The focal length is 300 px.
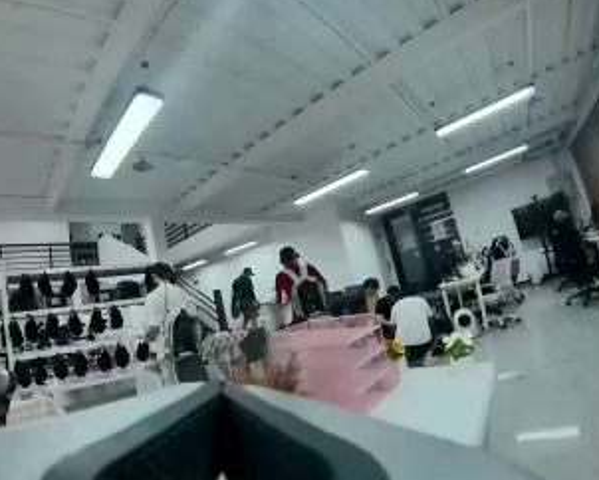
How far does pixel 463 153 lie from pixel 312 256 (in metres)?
3.463

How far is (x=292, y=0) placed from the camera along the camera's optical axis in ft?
5.271

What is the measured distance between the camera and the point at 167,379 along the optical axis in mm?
2207

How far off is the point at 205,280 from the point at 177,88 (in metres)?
5.330

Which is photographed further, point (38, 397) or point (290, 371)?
point (38, 397)

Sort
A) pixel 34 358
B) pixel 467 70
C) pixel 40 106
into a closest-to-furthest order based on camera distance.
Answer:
pixel 40 106, pixel 34 358, pixel 467 70

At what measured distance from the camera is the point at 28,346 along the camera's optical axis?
79.29 inches

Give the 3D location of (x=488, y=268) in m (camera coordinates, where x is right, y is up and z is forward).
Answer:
(3.073, -0.449, 4.668)

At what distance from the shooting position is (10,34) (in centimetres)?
99.0

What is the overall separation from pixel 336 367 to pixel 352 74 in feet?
8.181

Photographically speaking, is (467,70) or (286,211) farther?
(286,211)

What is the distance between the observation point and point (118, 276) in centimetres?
315.9

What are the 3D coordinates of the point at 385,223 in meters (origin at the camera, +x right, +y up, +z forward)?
(1.824, 0.351, 6.411)

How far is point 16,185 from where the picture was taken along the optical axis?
92.29 inches

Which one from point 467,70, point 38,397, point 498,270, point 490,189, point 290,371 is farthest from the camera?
point 490,189

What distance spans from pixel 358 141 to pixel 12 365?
4.635m

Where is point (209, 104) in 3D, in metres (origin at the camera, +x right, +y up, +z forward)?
(-0.738, 1.181, 2.369)

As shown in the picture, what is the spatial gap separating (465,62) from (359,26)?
55.00 inches

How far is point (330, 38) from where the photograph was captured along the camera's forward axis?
2027mm

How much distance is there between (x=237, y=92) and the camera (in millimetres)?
2334

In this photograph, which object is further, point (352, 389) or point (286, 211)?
point (286, 211)

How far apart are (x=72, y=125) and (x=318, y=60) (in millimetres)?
2028

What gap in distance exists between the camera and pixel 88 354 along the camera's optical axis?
98.03 inches
